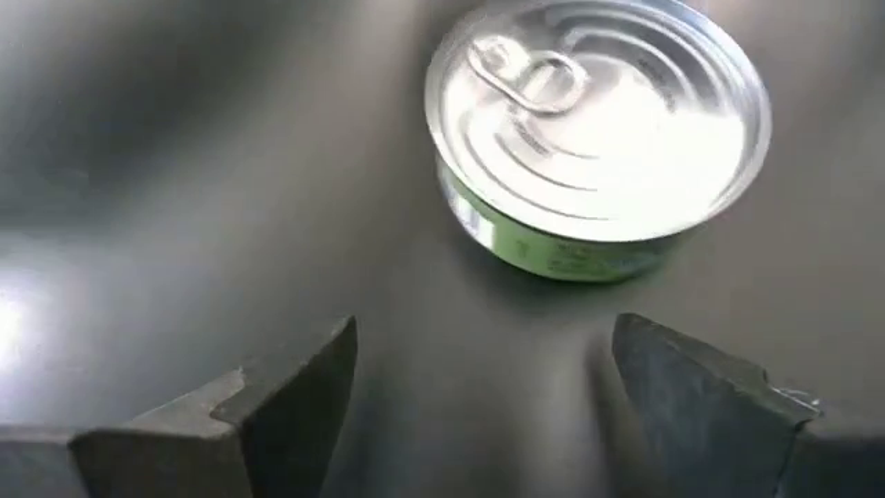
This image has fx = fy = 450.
tool tip to the tin lid along axis (centimeters): 2.4
TCP line-up move for the tin lid (centimeters; positive means right and up): 3.0, 5.1
